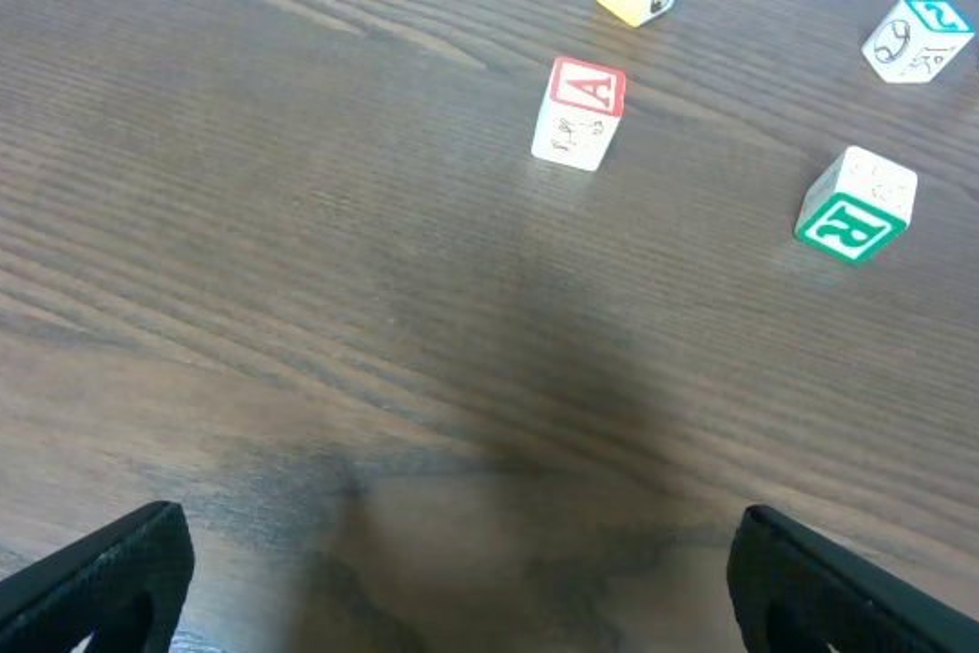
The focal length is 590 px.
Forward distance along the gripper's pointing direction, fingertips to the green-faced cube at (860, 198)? 15.5 centimetres
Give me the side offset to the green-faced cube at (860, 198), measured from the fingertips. Right by 15.7 centimetres
